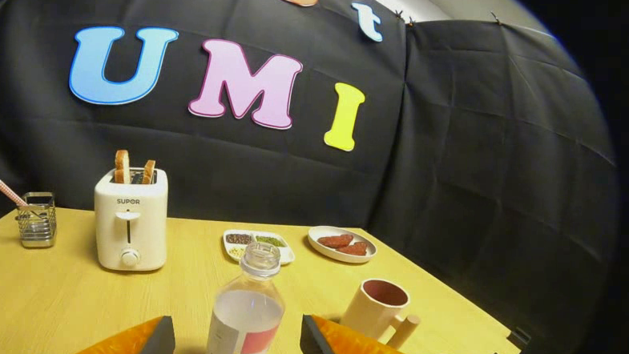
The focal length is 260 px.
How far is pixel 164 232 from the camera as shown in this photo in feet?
1.183

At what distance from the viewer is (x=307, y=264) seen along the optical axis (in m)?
0.551

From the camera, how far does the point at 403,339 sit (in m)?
0.264

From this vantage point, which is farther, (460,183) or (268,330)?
(460,183)

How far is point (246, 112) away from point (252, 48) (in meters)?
0.265

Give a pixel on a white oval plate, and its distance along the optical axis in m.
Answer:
(341,243), 0.703 m

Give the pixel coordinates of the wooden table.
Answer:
[4,298]

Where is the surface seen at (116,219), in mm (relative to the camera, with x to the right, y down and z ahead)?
(-281, 64, 294)

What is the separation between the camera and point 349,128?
1.057 m

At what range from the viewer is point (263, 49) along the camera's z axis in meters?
0.788

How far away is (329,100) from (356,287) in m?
0.760

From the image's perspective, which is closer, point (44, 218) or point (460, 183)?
point (44, 218)

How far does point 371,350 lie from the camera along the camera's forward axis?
0.095 meters

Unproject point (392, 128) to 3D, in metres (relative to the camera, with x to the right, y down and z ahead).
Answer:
(0.386, -0.273, 1.223)

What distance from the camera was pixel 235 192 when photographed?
813mm

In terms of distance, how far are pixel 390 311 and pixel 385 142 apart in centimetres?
102.0

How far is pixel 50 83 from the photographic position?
0.404 meters

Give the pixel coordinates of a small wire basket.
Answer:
(37,219)

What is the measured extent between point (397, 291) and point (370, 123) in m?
0.909

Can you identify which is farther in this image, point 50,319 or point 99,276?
point 99,276

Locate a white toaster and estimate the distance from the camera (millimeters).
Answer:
(131, 222), 306 millimeters
